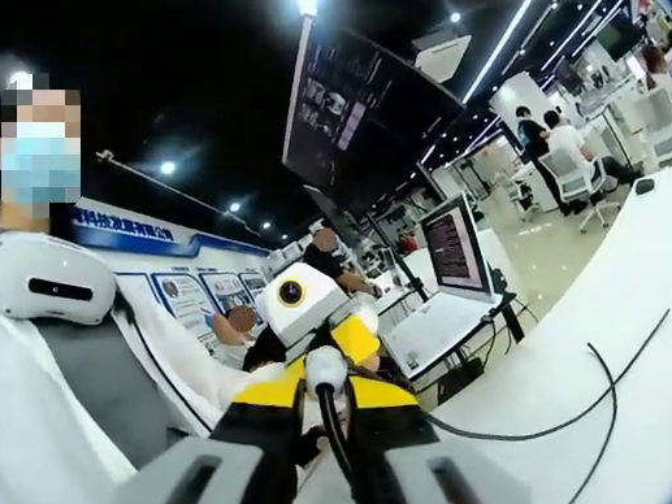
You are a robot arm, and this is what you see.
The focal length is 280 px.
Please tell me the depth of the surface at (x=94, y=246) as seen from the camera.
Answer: Roughly 132.7 centimetres
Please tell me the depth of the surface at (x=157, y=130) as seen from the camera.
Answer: Roughly 188.0 centimetres
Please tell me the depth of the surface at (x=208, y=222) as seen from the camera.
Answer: Roughly 333.5 centimetres
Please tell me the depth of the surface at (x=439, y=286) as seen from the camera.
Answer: Roughly 83.4 centimetres
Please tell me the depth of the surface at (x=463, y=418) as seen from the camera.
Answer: Roughly 44.0 centimetres
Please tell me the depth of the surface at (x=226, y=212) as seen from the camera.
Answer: Roughly 374.0 centimetres
